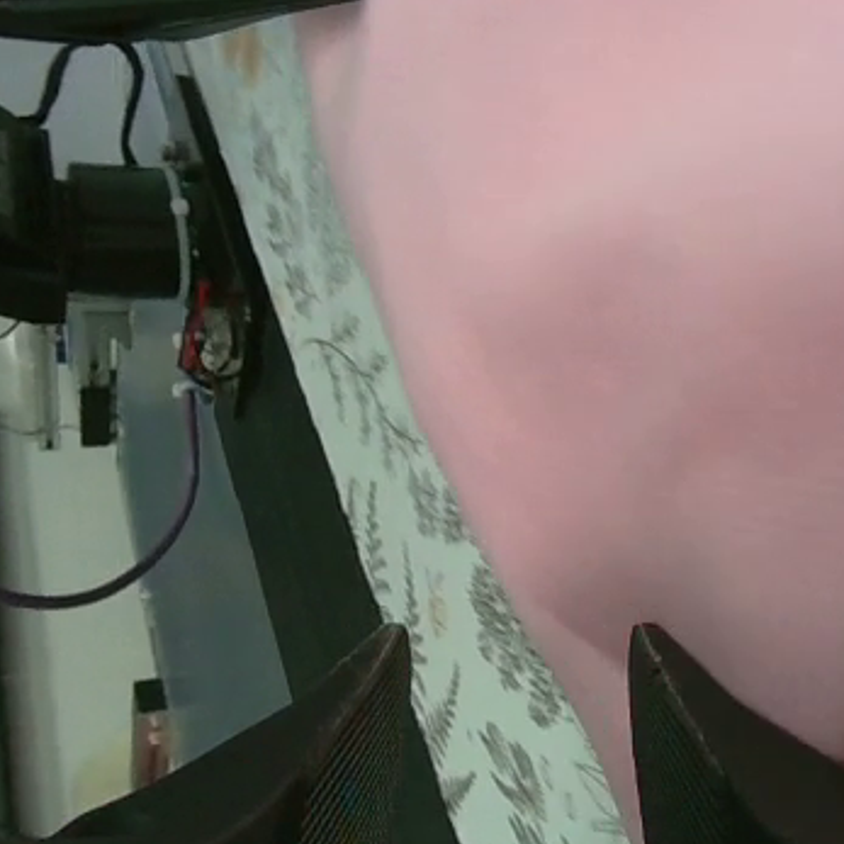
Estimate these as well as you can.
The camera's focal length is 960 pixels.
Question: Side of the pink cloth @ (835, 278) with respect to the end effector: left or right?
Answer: right

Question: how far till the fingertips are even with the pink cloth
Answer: 1.7 cm

